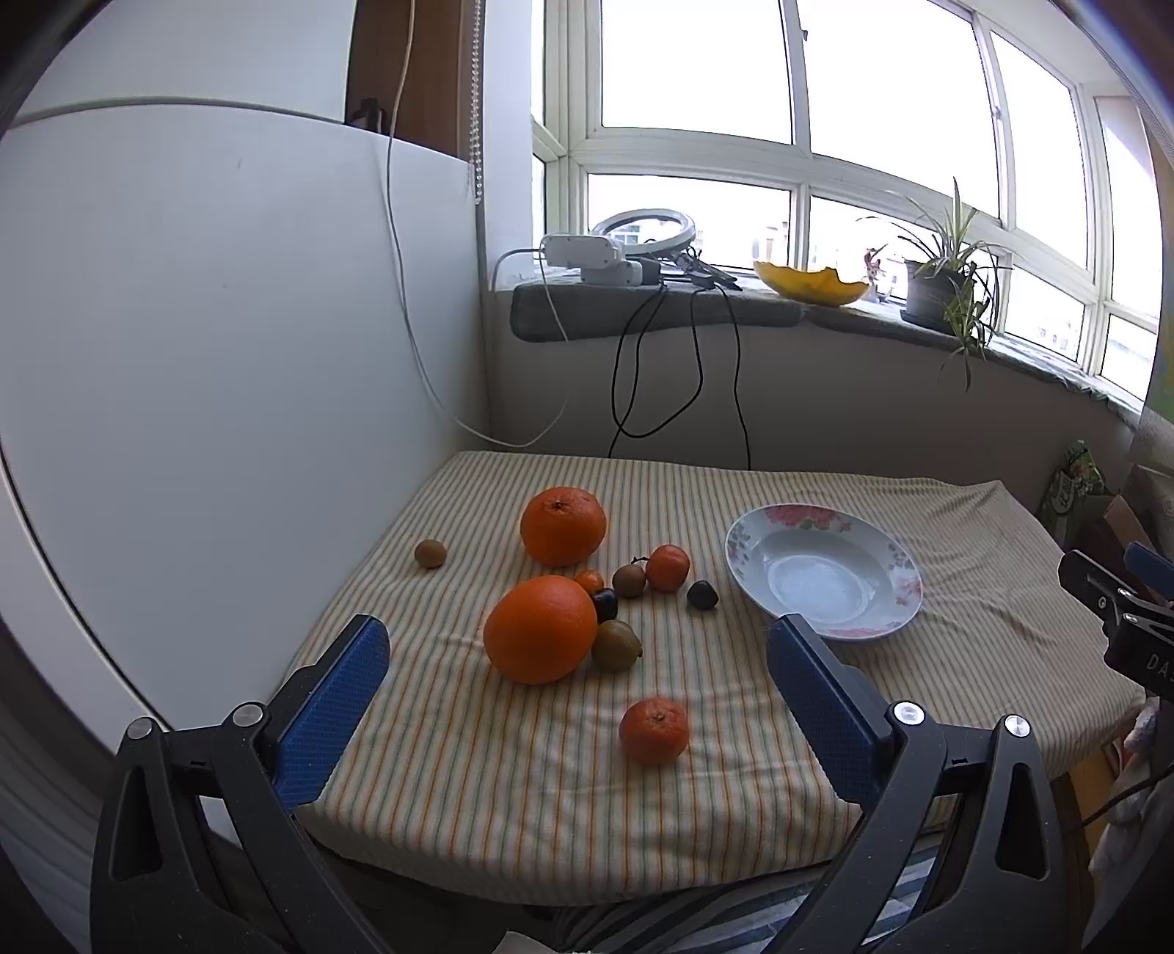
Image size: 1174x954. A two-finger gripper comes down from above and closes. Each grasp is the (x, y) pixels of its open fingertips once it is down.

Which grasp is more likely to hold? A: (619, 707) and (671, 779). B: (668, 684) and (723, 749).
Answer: A

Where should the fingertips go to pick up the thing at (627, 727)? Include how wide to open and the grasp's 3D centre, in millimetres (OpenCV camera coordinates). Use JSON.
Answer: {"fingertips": [[602, 727], [706, 747]], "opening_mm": 61, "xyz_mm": [44, 143, 227]}

